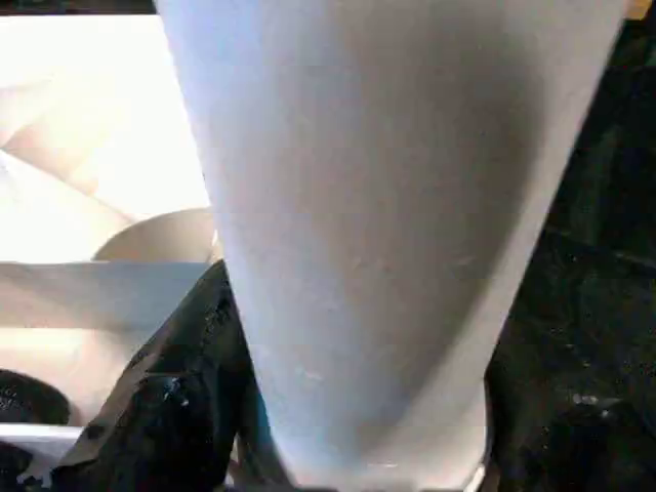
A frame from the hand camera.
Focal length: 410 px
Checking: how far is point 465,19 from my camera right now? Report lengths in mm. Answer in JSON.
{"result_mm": 36}

